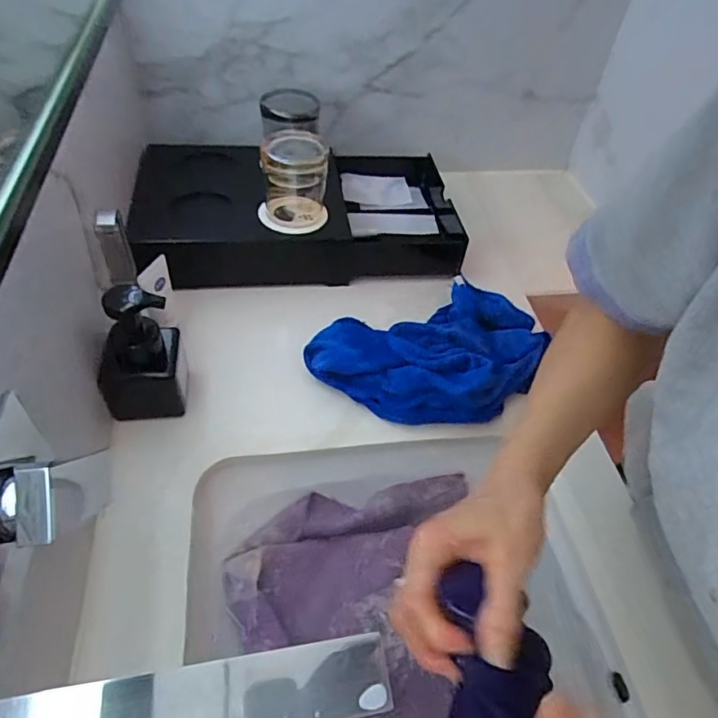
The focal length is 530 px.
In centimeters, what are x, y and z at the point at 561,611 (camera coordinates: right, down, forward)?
(19.5, 24.3, 50.8)

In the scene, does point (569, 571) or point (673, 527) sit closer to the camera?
point (673, 527)

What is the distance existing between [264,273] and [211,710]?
49.9 centimetres

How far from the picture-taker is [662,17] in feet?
2.500

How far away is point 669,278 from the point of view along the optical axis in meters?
0.314

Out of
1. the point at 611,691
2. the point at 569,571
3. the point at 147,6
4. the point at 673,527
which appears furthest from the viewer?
the point at 147,6

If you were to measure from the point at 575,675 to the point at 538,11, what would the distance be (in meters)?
0.818

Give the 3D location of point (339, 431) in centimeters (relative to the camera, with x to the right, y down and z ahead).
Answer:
(-2.0, 7.5, 54.6)

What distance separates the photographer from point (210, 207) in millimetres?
710

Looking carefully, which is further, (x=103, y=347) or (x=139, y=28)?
(x=139, y=28)

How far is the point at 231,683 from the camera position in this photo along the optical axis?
25.2 centimetres

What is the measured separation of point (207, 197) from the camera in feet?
2.321

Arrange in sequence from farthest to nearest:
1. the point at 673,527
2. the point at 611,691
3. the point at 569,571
the point at 569,571 > the point at 611,691 > the point at 673,527

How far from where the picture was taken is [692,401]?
29.8cm

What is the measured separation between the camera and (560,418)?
1.251 feet

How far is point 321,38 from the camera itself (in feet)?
2.392

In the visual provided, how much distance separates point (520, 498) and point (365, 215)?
1.740 feet

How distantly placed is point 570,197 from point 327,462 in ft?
2.116

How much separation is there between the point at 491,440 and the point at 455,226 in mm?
332

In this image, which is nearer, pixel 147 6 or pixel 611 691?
pixel 611 691

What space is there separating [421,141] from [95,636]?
77.2cm

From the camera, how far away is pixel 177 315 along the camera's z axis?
611mm

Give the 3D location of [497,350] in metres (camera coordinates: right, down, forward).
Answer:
(0.158, -0.010, 0.602)
